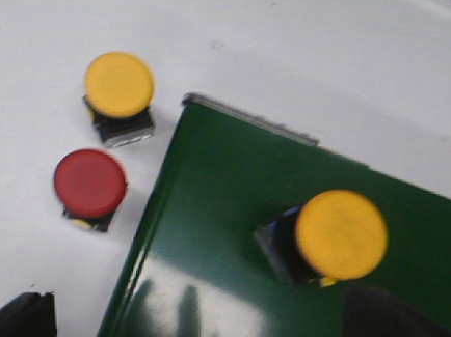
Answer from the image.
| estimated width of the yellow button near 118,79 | 3.7 centimeters |
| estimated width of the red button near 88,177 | 3.7 centimeters |
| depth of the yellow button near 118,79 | 28.2 centimeters |
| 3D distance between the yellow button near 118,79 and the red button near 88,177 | 5.8 centimeters |
